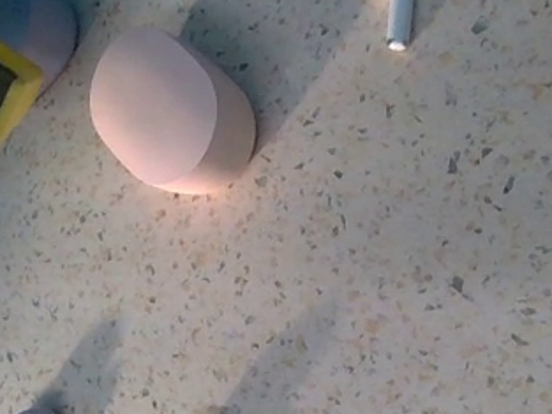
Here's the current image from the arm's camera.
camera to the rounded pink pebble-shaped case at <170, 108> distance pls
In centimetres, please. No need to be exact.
The rounded pink pebble-shaped case at <170, 108> sits about 21 cm away.

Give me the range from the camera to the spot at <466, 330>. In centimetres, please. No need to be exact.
17 cm from the camera.

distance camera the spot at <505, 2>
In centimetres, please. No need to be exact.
That's 18 cm.

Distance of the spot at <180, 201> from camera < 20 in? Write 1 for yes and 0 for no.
1

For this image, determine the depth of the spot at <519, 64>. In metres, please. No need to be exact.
Roughly 0.18 m.

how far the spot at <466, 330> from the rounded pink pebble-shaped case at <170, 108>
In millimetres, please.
Approximately 107 mm.

